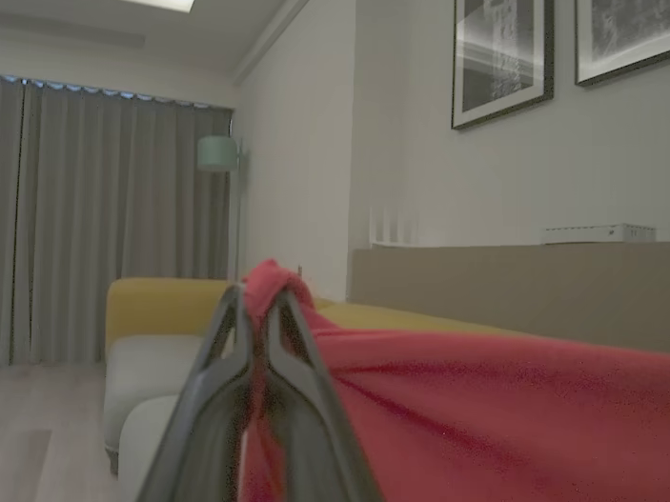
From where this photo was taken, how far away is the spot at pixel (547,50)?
5ft
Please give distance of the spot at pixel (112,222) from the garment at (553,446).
12ft
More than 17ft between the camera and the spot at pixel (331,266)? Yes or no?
no
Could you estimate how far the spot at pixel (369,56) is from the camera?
7ft
